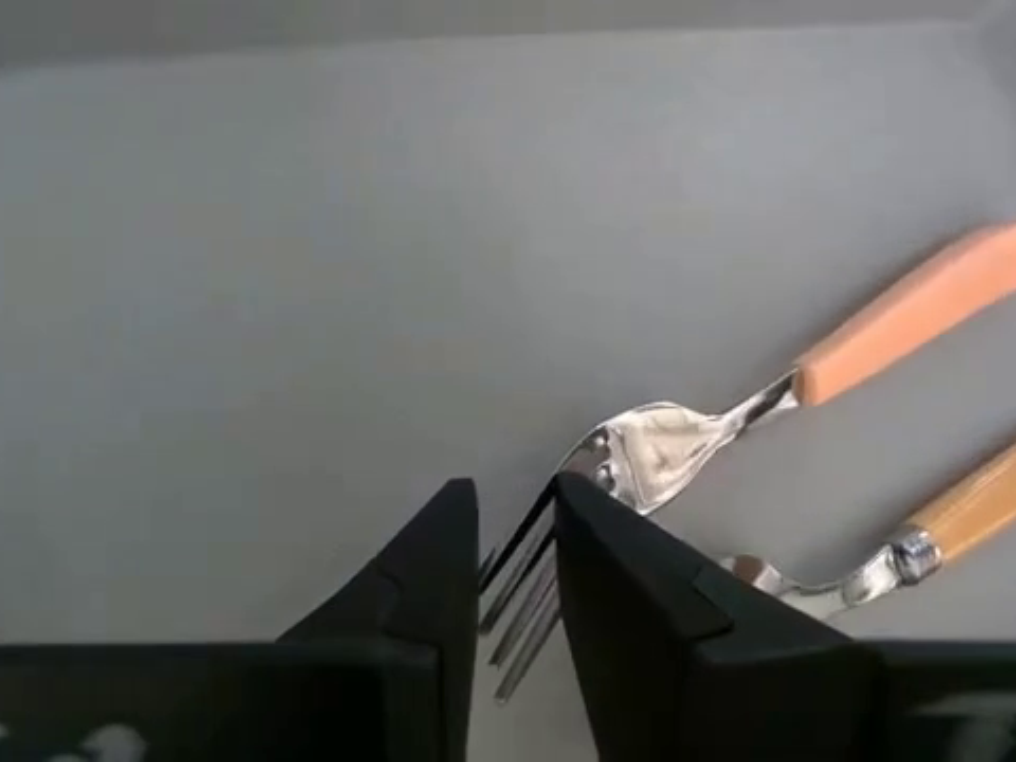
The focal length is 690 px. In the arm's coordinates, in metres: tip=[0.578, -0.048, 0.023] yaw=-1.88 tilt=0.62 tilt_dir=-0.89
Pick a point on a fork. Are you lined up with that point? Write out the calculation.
Fork: pixel (921, 293)
Where the gripper would land, going straight down: (461, 507)
Gap right in the picture ~ 0.124 m
Gap up in the picture ~ 0.053 m
Picture right, in the arm's axes = (cos(yaw), sin(yaw)) = (cos(-1.88), sin(-1.88)) = (-0.304, -0.953)
Picture up, in the arm's axes = (-sin(yaw), cos(yaw)) = (0.953, -0.304)
Move = gap right * picture right + gap up * picture up = 0.124 * (-0.304, -0.953) + 0.053 * (0.953, -0.304) = (0.013, -0.134) m
New position = tip + move = (0.578, -0.048) + (0.013, -0.134) = (0.591, -0.182) m
Distance to move = sqrt(0.013**2 + (-0.134)**2) = 0.135 m
Lined up (within 0.02 m)? 0.135 >= 0.02, so no
